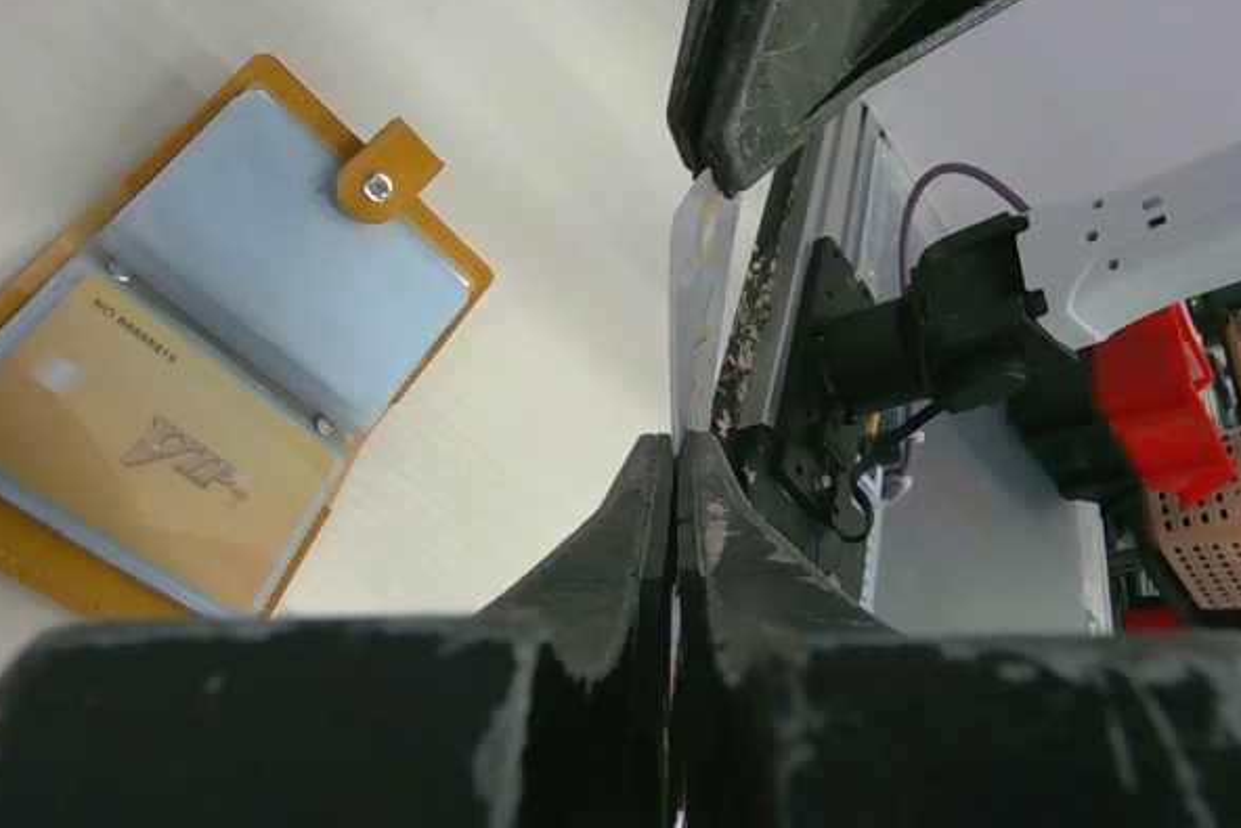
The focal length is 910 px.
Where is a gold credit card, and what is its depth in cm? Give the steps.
Location: (107, 414)
Endpoints: (12, 349), (298, 535)
Span in the image = sqrt((298 - 12)^2 + (535 - 349)^2) = 341 px
Real span ≈ 8.6 cm
Depth = focal length * real span / span in the image = 910 * 8.6 / 341 = 23.0 cm
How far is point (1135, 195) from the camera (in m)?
0.429
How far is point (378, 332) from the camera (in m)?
0.289
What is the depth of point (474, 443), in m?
0.336
